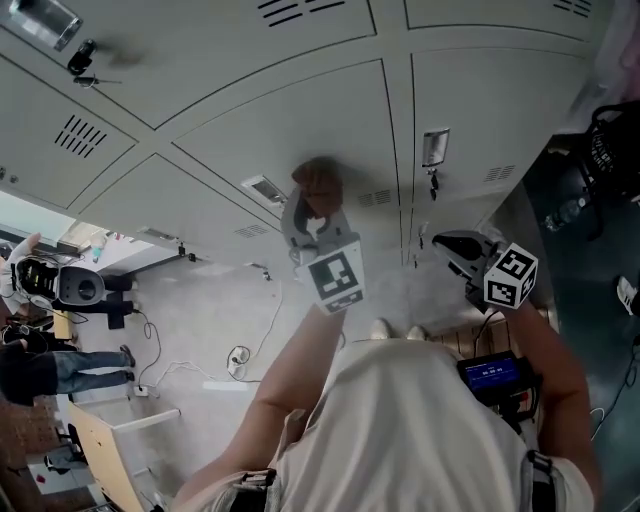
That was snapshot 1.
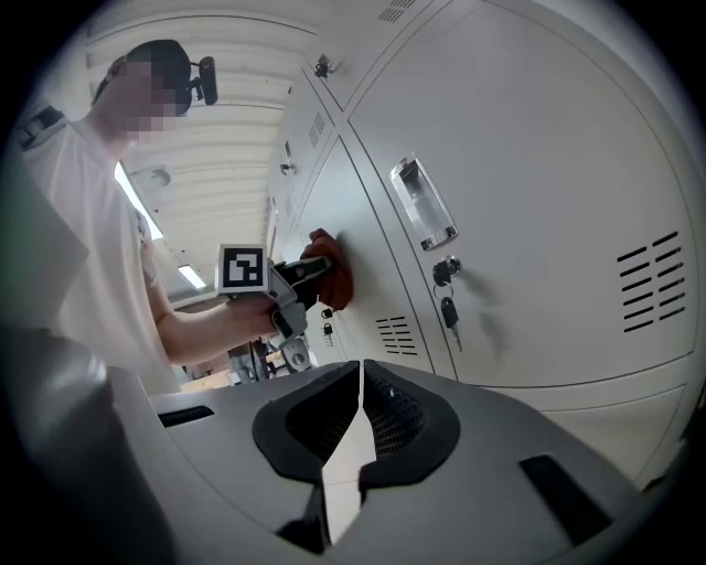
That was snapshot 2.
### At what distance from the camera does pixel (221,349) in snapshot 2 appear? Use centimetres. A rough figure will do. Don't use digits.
Nineteen centimetres.

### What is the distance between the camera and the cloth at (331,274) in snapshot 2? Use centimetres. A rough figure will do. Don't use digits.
Thirty centimetres.

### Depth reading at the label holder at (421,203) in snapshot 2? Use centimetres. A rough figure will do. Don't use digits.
Sixteen centimetres.

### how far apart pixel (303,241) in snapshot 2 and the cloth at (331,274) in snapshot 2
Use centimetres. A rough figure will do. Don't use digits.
Twenty-two centimetres.

